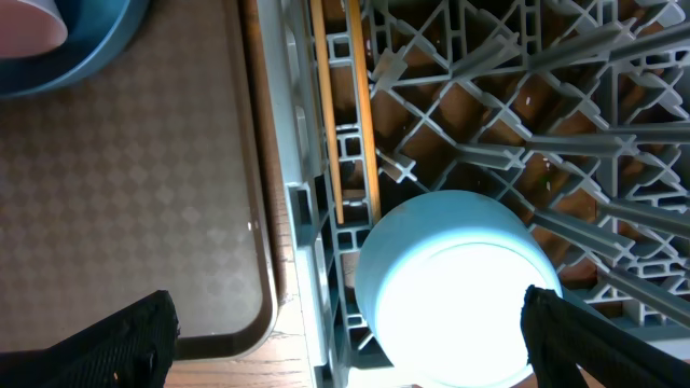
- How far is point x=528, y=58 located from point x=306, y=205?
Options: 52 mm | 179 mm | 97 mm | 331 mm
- 179 mm
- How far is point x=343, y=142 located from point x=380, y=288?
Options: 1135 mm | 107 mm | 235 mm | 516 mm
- 107 mm
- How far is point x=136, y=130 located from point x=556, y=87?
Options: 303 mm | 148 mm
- 303 mm
